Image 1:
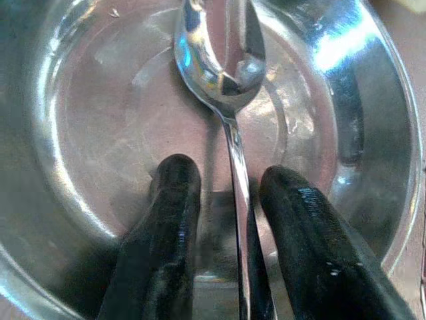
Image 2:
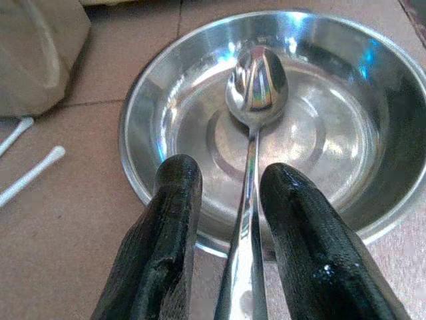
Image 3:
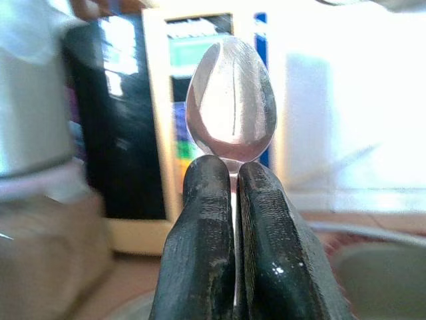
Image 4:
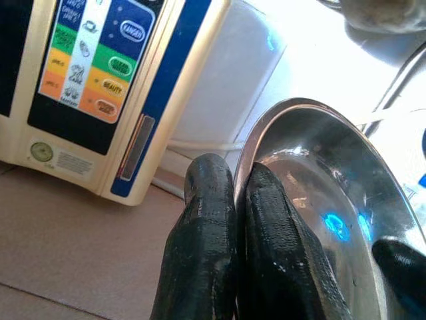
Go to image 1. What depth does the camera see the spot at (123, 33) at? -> I'd estimate 11.7 centimeters.
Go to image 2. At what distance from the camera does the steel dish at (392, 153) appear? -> Somewhere near 14.1 centimeters.
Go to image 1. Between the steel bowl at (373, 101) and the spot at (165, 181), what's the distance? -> roughly 12.0 centimeters
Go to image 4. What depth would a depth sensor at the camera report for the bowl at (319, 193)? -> Its depth is about 18.6 centimeters.
